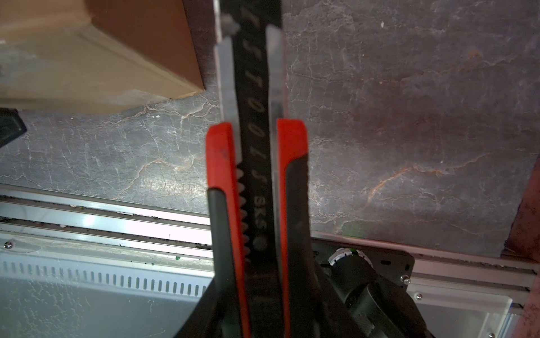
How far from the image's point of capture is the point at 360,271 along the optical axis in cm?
18.9

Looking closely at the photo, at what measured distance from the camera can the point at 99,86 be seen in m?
0.157

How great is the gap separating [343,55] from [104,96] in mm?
272

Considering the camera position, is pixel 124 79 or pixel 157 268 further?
pixel 157 268

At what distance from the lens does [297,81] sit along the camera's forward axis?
24.7 centimetres

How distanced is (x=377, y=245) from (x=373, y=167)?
12.4 centimetres

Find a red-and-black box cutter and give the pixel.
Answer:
(255, 146)

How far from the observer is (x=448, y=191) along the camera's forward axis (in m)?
0.279

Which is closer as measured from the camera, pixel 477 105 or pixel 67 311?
pixel 477 105

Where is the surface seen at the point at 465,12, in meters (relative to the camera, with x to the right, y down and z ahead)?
(0.252, -0.180, 0.240)

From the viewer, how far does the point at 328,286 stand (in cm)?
6.2

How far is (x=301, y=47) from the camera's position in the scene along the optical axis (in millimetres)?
241

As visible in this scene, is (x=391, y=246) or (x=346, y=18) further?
(x=391, y=246)

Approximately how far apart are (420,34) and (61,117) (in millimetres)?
473

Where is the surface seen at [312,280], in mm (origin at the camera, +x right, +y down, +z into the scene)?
(14, 35, 60)

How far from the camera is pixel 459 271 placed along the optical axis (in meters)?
0.301

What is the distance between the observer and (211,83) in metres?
0.244

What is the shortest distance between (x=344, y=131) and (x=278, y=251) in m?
0.234
